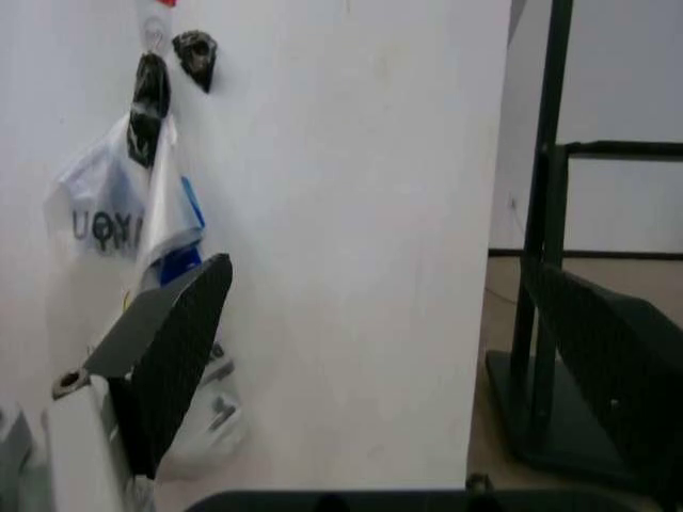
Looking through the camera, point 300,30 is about 19 inches away.
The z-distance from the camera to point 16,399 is 20 inches.
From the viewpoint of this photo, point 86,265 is 19 inches away.
